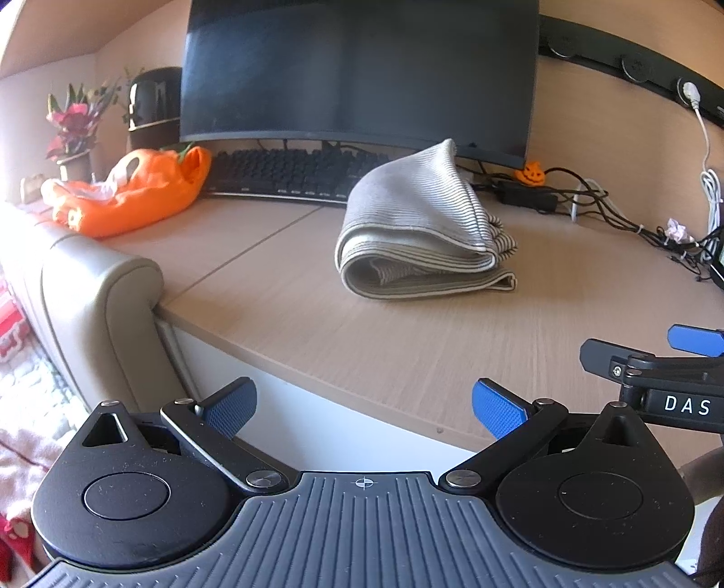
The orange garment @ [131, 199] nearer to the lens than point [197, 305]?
No.
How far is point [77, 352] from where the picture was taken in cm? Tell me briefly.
Point [77, 352] lies at roughly 22.3 cm from the camera.
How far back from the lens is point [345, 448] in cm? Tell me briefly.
From the lens, point [345, 448] is about 22.7 cm away.
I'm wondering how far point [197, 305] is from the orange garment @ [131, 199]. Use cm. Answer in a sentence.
distance from the orange garment @ [131, 199] to point [197, 305] is roughly 27.0 cm
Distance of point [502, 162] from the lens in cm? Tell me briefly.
The scene depth at point [502, 162] is 40.6 cm.
